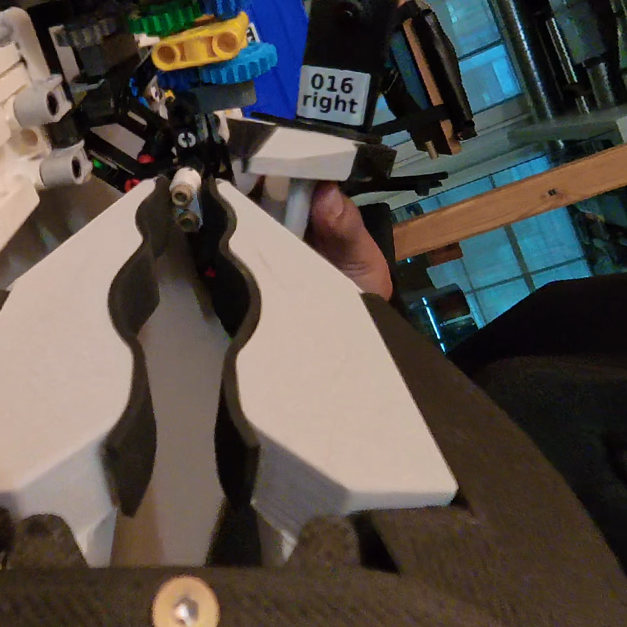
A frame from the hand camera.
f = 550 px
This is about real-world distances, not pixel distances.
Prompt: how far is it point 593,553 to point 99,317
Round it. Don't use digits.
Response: seven centimetres

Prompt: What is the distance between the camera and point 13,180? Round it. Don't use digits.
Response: eleven centimetres

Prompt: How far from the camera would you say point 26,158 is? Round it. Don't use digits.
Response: twelve centimetres

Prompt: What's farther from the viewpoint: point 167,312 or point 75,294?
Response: point 167,312

